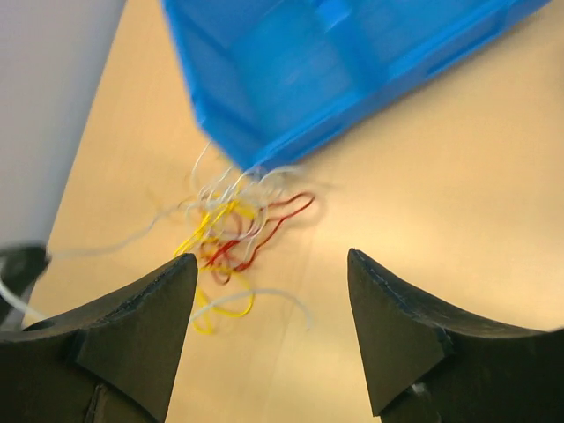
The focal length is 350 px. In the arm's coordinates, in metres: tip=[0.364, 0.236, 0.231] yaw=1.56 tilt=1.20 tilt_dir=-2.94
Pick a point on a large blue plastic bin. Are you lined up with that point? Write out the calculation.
Large blue plastic bin: pixel (283, 74)
Where the gripper would land if lowered vertically: (386, 286)
Offset right in the picture ≈ -0.095 m
Offset up in the picture ≈ 0.251 m
Picture right, in the arm's axes = (cos(yaw), sin(yaw)) = (cos(1.56), sin(1.56)) = (0.011, 1.000)
Picture up, in the arm's axes = (-sin(yaw), cos(yaw)) = (-1.000, 0.011)
Move = offset right × picture right + offset up × picture up = -0.095 × (0.011, 1.000) + 0.251 × (-1.000, 0.011) = (-0.252, -0.092) m
Target = tip + move = (0.364, 0.236) + (-0.252, -0.092) = (0.112, 0.144) m
Distance to move = √((-0.252)² + (-0.092)²) = 0.268 m
Lined up (within 0.02 m)? 0.268 ≥ 0.02, so no
